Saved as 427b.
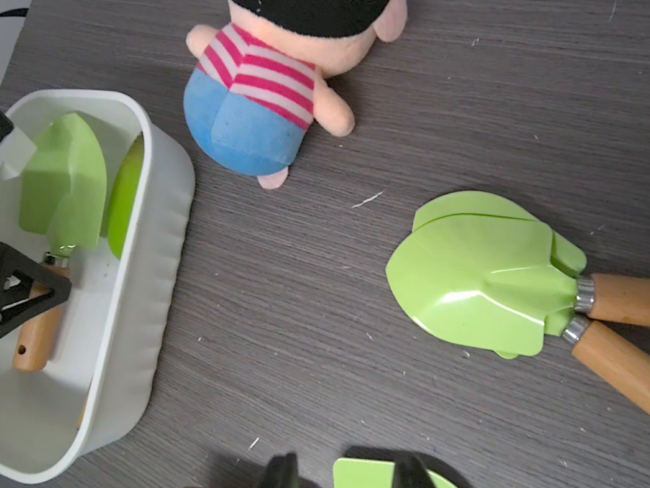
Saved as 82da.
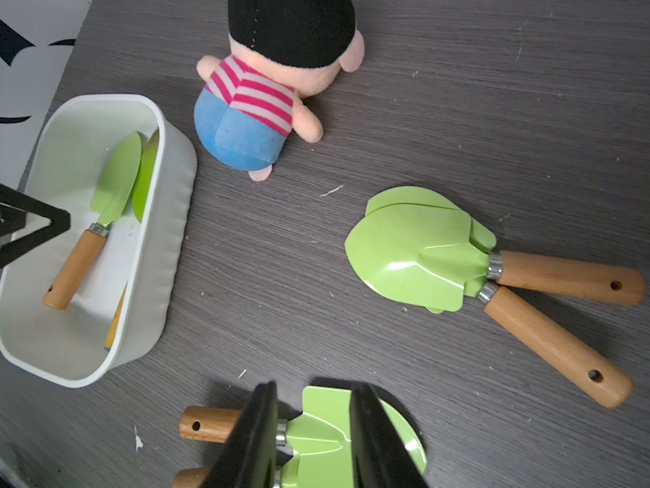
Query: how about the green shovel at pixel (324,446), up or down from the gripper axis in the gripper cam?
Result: Direction: down.
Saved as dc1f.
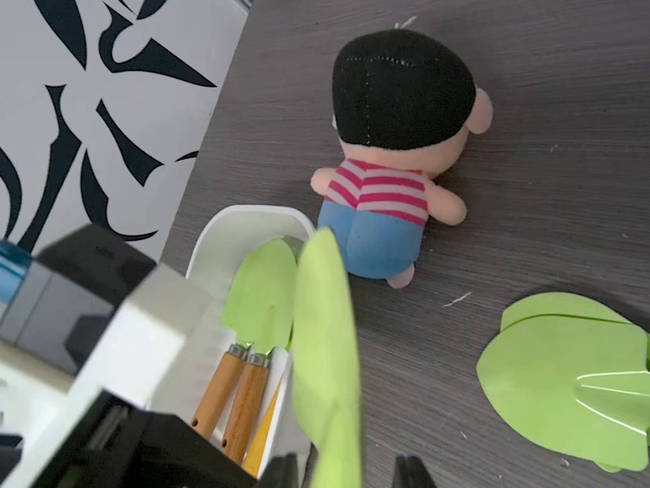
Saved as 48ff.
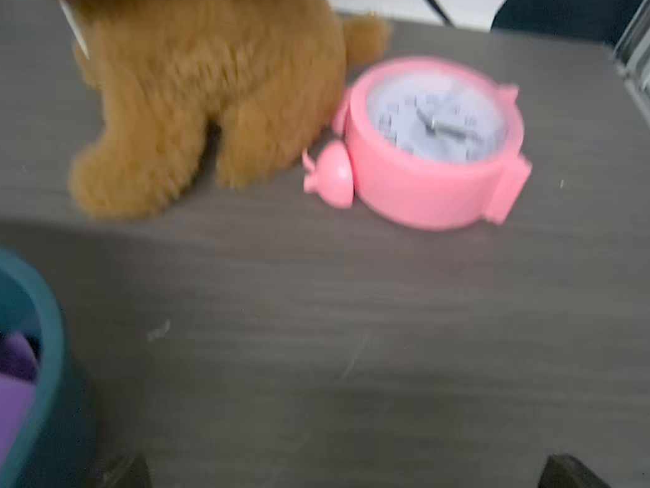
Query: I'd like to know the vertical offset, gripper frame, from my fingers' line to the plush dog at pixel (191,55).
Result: 2.8 in up in the wrist view.
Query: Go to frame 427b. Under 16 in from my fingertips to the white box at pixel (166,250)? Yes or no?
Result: Yes
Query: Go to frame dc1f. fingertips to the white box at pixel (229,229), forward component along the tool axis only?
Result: 12.2 in from the fingertips.
